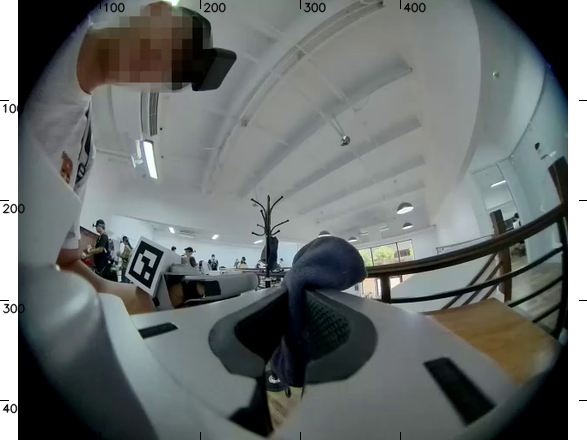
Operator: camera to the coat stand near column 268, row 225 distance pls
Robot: Somewhere near 5.1 feet.
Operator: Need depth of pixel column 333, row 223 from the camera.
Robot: Looks like 23.9 feet.
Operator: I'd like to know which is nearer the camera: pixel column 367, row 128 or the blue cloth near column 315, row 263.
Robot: The nearer one is the blue cloth near column 315, row 263.
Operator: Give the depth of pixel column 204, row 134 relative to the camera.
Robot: It's roughly 8.5 feet from the lens.
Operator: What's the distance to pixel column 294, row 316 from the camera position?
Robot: Somewhere near 0.3 feet.
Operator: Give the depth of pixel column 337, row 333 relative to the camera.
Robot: 0.2 feet or so.
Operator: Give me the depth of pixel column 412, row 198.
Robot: Depth: 16.7 feet.
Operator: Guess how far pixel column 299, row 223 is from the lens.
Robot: Looks like 23.5 feet.
